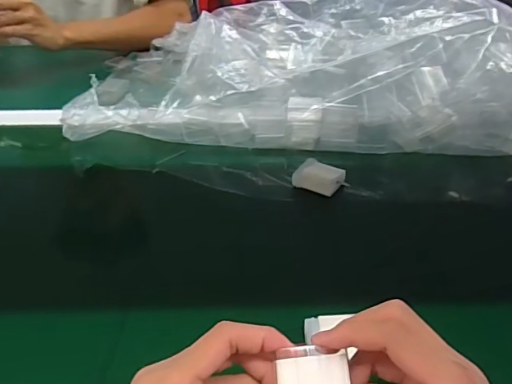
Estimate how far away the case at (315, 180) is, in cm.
51.6
